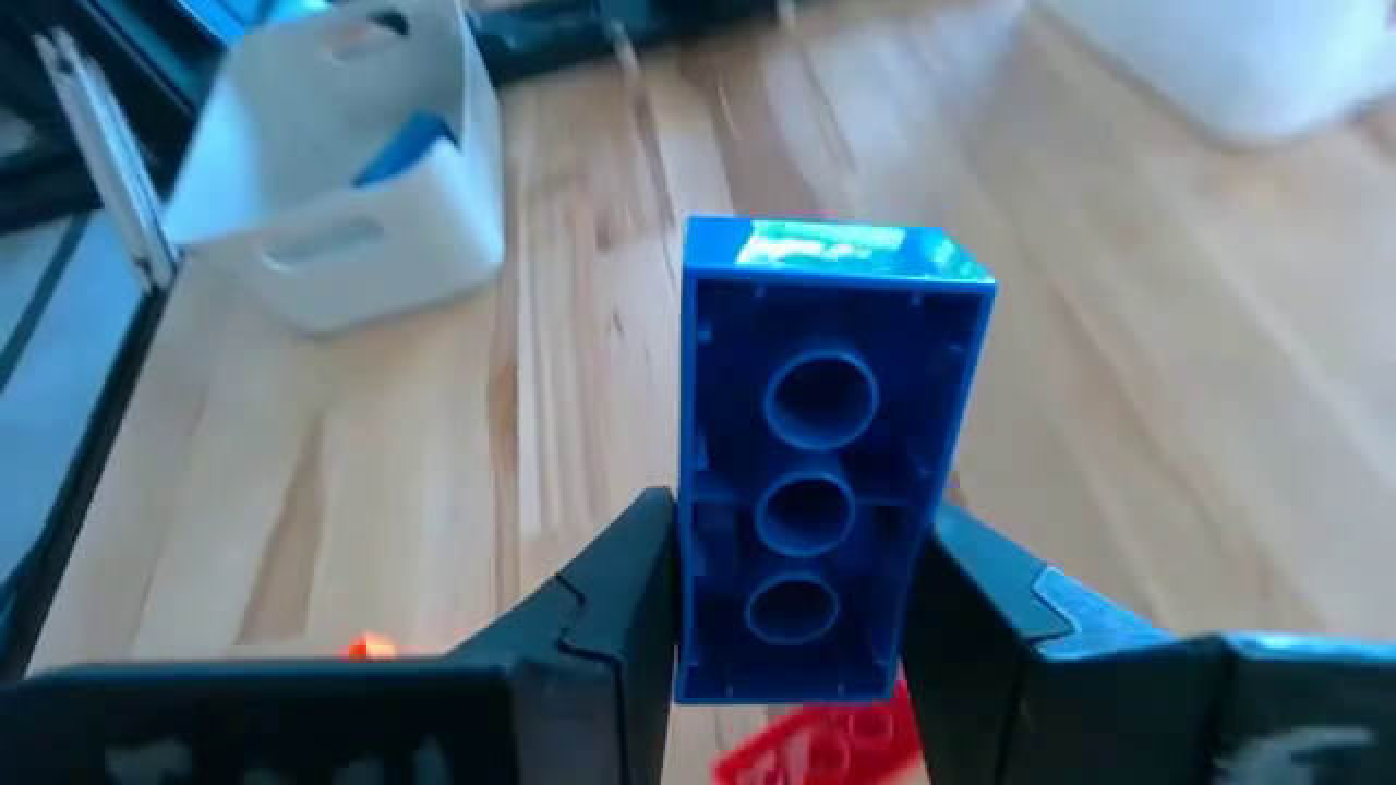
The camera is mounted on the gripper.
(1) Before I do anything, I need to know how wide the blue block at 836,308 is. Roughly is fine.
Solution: 3 cm
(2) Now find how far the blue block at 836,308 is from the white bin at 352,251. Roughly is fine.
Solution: 32 cm
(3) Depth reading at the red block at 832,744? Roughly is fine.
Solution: 21 cm
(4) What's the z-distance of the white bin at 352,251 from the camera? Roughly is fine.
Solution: 33 cm
